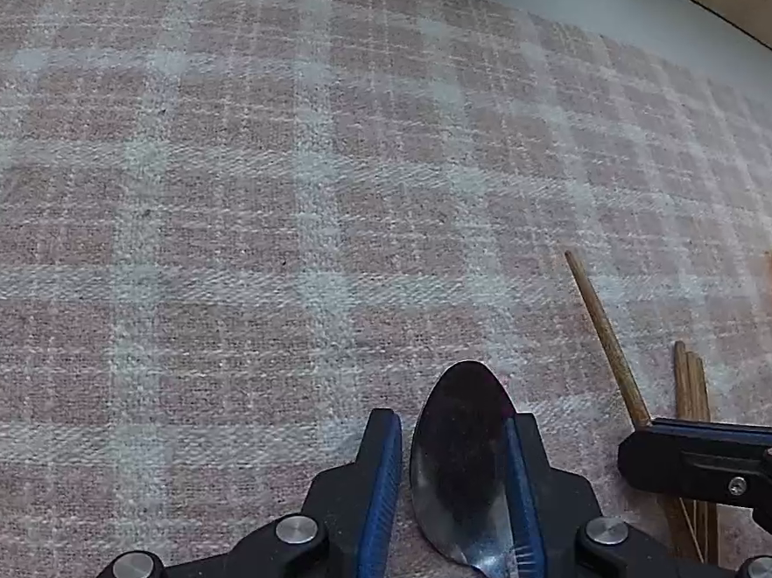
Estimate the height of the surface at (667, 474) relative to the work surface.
0.017 meters.

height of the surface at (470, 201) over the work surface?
0.000 meters.

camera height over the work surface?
0.125 meters.

